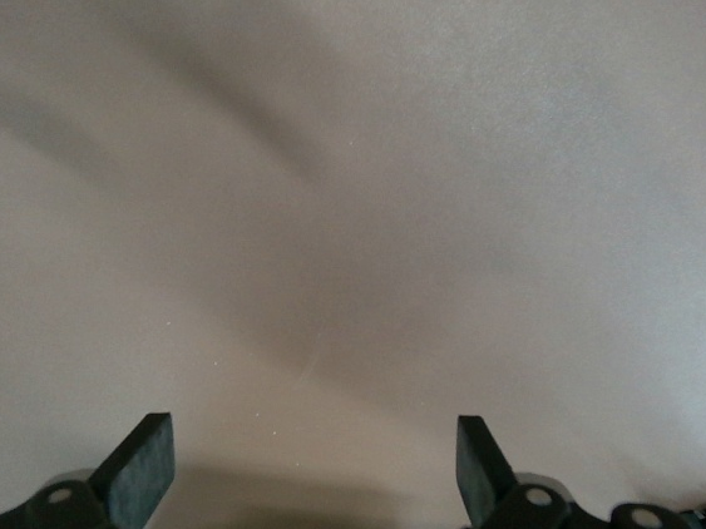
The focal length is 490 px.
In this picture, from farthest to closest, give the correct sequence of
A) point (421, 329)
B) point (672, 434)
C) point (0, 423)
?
1. point (672, 434)
2. point (0, 423)
3. point (421, 329)

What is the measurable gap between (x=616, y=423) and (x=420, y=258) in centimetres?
24.1

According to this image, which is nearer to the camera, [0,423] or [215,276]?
[215,276]

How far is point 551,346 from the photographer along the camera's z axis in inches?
12.53

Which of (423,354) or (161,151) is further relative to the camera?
(423,354)

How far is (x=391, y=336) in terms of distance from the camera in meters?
0.301

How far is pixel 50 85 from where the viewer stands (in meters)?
0.193

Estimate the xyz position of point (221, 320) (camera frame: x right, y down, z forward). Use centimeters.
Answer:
(-7.7, 3.2, 28.2)

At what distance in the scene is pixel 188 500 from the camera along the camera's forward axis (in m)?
0.408

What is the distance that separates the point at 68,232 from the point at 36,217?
0.049ft

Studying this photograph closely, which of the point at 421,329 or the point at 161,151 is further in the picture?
the point at 421,329

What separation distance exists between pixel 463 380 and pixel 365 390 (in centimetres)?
6.7

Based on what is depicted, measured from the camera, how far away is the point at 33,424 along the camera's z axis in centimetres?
32.9

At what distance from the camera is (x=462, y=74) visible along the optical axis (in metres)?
0.204

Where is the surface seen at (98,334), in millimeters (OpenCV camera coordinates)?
(-149, 41, 281)

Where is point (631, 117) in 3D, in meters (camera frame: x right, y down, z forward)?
(0.128, -0.068, 0.223)

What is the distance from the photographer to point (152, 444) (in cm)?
13.4

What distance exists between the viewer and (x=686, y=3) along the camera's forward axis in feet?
0.636

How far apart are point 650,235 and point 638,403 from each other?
0.543ft

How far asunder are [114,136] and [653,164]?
10.00 inches

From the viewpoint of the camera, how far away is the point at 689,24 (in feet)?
0.652

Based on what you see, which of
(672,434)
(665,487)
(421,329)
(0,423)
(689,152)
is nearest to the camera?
(689,152)

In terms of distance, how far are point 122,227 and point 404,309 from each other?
6.26 inches
